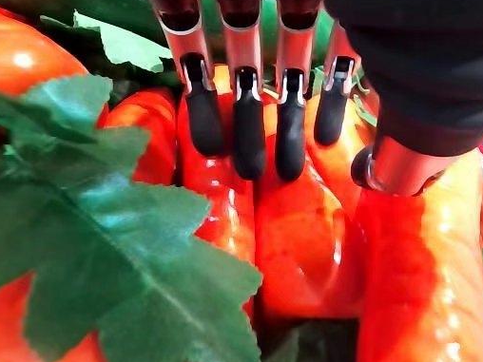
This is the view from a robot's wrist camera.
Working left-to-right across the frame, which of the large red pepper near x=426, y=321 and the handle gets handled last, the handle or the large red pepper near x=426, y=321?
The large red pepper.
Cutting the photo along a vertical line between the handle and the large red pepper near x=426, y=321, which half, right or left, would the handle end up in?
Left.
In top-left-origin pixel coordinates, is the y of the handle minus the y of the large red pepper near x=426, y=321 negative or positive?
Negative.
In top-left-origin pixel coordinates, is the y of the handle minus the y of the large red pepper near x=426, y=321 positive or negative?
Negative.
